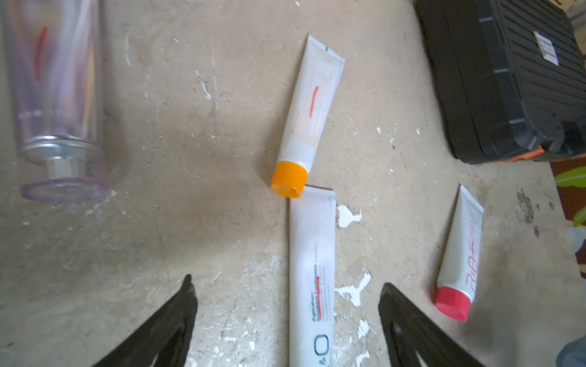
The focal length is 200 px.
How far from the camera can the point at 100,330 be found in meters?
0.12

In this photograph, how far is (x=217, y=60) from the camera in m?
0.18

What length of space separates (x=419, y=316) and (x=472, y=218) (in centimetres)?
27.4

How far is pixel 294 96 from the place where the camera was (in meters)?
0.19

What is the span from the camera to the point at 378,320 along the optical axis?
0.20 metres

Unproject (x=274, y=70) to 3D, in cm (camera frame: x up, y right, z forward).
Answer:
(10.3, -1.7, 20.6)

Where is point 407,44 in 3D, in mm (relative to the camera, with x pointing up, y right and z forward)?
(190, 174, 306)

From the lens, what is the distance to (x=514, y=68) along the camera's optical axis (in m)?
0.24

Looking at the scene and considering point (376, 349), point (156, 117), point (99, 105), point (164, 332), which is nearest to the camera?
point (164, 332)

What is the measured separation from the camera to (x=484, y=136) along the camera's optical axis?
25.3 centimetres

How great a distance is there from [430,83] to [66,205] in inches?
16.80

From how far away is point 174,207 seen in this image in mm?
151

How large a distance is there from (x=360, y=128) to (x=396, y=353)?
20.1cm

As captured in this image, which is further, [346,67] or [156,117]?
[346,67]

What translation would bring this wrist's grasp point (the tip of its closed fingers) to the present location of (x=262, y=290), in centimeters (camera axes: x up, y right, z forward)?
(-3.2, -2.3, 7.0)

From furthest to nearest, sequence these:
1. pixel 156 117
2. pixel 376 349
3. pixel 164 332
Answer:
1. pixel 376 349
2. pixel 156 117
3. pixel 164 332

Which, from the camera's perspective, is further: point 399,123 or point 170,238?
point 399,123

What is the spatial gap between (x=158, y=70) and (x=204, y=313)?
178mm

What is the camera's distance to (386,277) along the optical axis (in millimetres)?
216

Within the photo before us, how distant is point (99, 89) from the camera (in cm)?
13.8

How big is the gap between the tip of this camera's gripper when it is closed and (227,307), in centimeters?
8.4

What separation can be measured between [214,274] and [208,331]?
0.04 m

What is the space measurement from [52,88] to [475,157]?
408 mm

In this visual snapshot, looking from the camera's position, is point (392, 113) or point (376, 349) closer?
point (376, 349)

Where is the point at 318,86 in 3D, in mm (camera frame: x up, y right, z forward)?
(86, 26, 200)

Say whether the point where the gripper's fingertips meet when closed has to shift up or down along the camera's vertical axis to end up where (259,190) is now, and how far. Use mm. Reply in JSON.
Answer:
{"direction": "up", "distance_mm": 43}

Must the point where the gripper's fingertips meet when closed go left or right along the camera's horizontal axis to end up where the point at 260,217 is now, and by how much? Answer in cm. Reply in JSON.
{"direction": "left", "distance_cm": 2.6}
